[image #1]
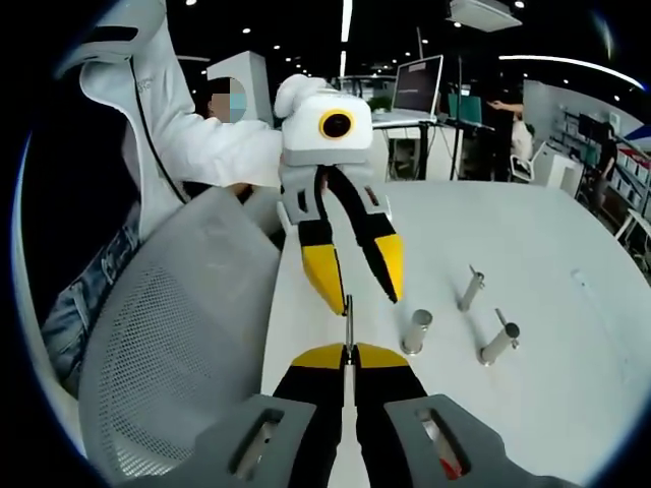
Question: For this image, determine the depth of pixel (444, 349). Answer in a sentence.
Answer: That's 8.2 inches.

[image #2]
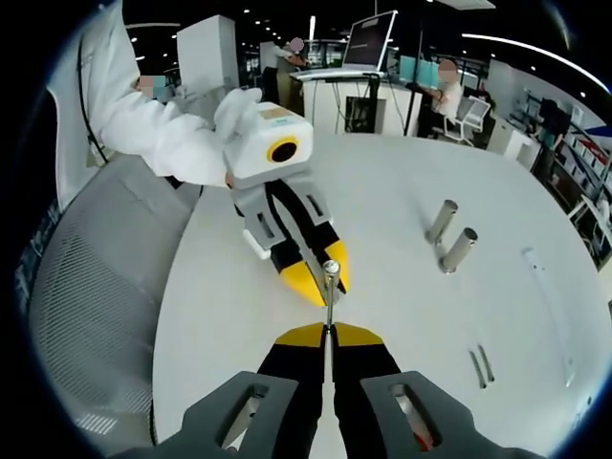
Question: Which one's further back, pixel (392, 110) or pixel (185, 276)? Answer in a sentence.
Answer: I'd go with pixel (392, 110).

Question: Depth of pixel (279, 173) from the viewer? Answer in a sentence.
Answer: The camera is 6.9 inches from pixel (279, 173).

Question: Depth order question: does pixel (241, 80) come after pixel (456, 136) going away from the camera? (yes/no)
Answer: yes

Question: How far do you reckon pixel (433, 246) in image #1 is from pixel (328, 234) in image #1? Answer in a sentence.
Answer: My estimate is 10.6 inches.

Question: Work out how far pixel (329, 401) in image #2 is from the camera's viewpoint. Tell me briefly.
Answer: Roughly 5.1 inches from the viewpoint.

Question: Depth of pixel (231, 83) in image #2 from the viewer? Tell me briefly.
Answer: Close to 131.9 inches.

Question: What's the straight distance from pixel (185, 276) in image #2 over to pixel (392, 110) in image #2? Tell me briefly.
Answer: Roughly 84.2 inches.

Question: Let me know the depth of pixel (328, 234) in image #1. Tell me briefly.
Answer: Depth: 5.7 inches.

